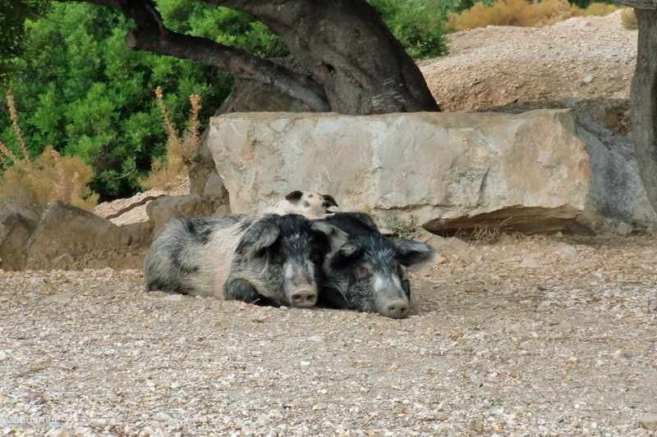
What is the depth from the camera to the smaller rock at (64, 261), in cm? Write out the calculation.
Opposite edges: (51, 261), (75, 261)
True span across the view ≈ 23.6 cm
Span in pixels = 75 - 51 = 24 px
Focal length ≈ 1860 px
Depth = focal length × true span / span in pixels = 1860 × 23.6 / 24 = 1829.0 cm
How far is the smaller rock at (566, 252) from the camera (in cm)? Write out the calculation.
Opposite edges: (557, 251), (577, 253)
True span across the view ≈ 17.2 cm
Span in pixels = √((577 - 557)² + (253 - 251)²) = 20 px
Depth = focal length × true span / span in pixels = 1860 × 17.2 / 20 = 1599.6 cm
